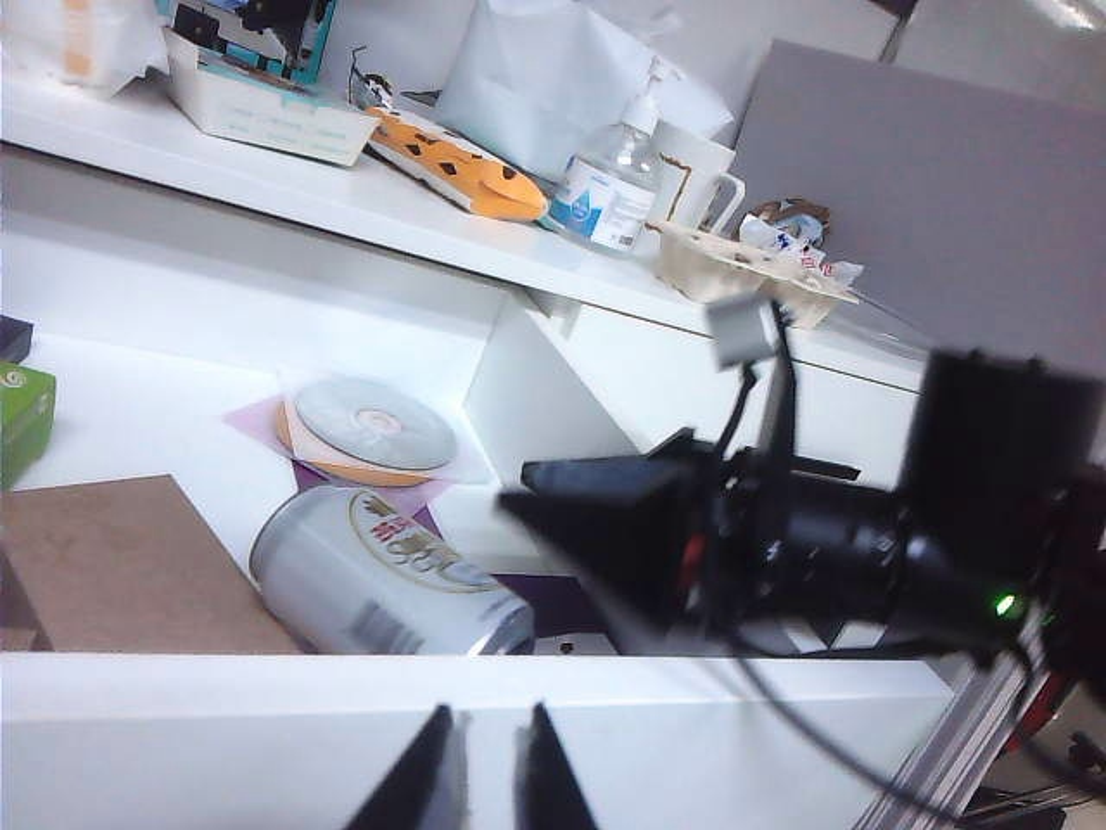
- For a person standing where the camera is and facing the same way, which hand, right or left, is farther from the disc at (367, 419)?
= right
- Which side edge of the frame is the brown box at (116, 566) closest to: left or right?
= left
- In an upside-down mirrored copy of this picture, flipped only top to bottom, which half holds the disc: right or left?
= left
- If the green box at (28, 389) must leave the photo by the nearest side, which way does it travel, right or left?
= left
